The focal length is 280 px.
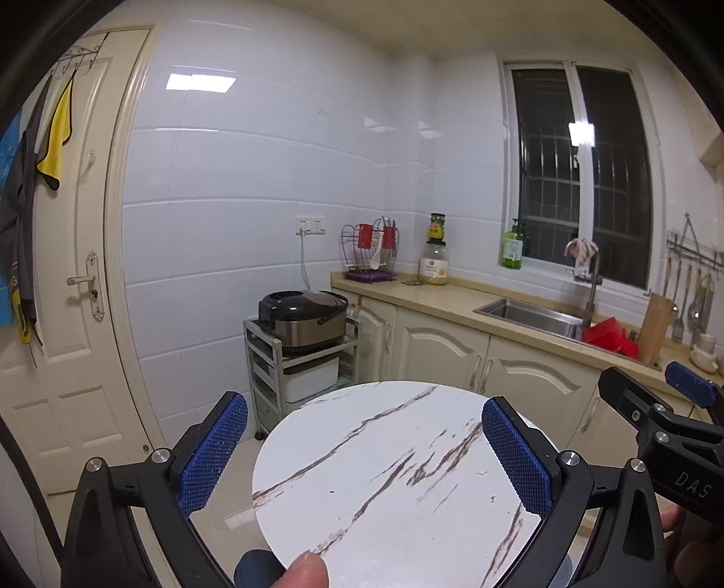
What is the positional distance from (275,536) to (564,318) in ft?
4.32

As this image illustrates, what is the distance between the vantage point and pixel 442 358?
46.03 inches

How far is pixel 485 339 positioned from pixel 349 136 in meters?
1.26

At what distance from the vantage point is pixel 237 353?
1293 millimetres

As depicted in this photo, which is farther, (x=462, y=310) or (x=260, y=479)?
(x=462, y=310)

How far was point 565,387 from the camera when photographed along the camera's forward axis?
0.82 m

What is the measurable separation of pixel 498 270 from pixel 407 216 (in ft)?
1.96

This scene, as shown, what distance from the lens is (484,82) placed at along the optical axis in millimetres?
1247

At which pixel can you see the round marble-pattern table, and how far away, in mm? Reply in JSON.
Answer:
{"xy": [389, 480], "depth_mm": 384}

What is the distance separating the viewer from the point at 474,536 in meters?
0.27

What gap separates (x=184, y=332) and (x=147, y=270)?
0.31 meters

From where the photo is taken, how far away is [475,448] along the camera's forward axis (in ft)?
1.48

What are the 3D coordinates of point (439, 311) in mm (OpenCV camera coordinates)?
(292, -33, 1124)

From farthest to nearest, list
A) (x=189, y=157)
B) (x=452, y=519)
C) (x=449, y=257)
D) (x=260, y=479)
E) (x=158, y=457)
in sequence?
1. (x=449, y=257)
2. (x=189, y=157)
3. (x=260, y=479)
4. (x=452, y=519)
5. (x=158, y=457)

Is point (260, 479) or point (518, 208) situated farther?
point (518, 208)

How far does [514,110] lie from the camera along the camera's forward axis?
123.3 cm

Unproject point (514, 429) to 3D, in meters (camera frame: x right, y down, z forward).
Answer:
(0.053, 0.038, 0.089)

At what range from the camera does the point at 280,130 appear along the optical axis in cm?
115.1
